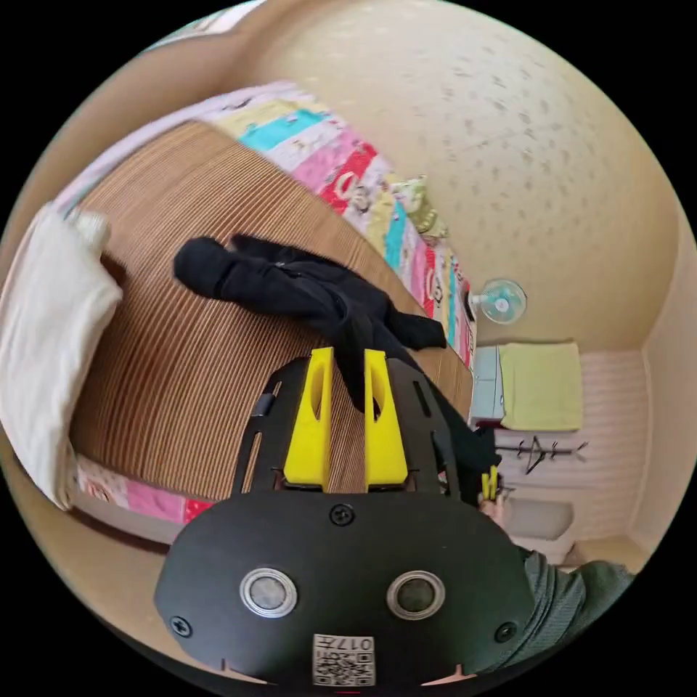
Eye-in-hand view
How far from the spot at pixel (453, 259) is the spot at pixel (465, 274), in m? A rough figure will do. About 0.24m, straight-line.
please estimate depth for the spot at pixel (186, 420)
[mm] 266mm, roughly.
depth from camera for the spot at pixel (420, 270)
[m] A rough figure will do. 0.91m from the camera.
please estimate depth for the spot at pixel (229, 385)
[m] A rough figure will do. It's about 0.32m away.
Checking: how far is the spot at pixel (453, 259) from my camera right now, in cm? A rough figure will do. About 125cm.
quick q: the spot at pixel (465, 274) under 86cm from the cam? No.
